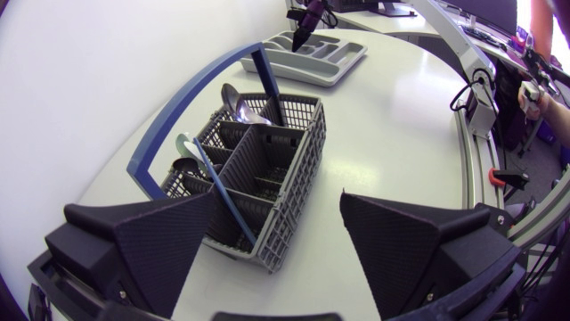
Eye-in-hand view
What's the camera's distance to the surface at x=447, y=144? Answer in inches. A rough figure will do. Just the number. 12
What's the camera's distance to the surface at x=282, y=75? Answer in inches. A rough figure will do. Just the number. 22
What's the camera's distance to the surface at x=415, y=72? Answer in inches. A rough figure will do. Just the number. 19
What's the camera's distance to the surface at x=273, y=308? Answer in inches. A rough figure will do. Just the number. 8
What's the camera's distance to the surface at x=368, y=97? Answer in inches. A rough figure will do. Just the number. 17
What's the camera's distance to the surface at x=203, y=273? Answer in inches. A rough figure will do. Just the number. 10
